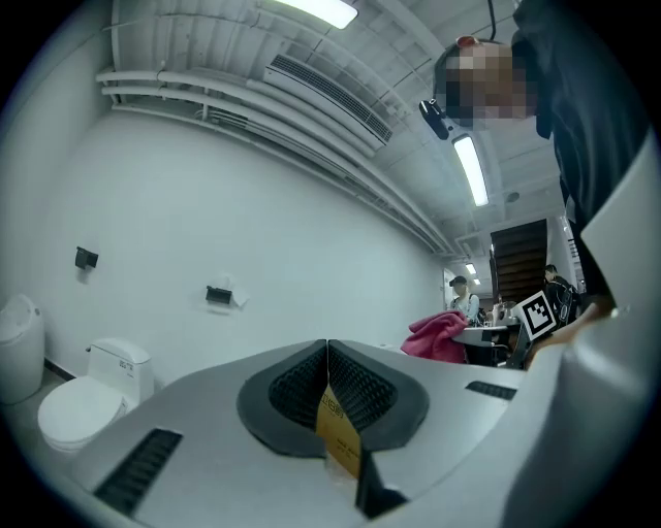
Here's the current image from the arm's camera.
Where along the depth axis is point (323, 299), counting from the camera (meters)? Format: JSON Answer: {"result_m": 1.392}
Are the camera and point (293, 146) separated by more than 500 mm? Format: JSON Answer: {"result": true}
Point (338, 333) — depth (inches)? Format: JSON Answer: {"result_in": 55.9}
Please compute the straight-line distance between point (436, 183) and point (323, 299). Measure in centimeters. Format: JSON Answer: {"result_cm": 201.3}
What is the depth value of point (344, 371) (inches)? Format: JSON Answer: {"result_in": 3.3}
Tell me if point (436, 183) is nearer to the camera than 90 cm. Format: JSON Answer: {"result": false}
